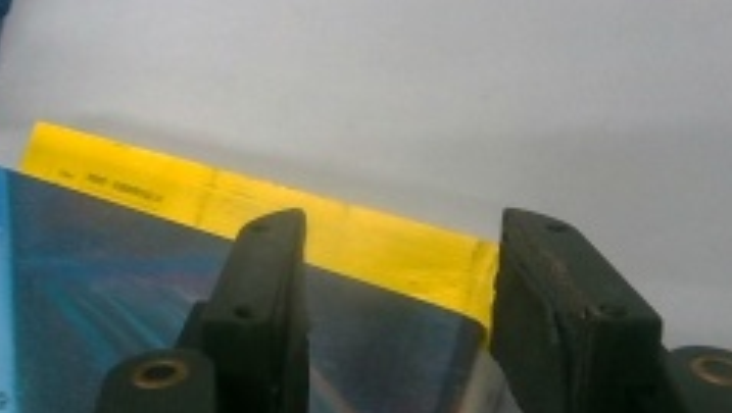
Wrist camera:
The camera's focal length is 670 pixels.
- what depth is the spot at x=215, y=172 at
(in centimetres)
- 15.9 cm
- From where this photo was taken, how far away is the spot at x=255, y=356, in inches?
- 2.8 in
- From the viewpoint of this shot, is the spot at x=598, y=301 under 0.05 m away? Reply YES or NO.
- NO
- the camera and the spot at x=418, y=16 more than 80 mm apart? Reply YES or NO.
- YES
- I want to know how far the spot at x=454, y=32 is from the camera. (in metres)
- 0.165 m
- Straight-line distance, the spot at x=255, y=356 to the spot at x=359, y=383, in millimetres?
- 48 mm
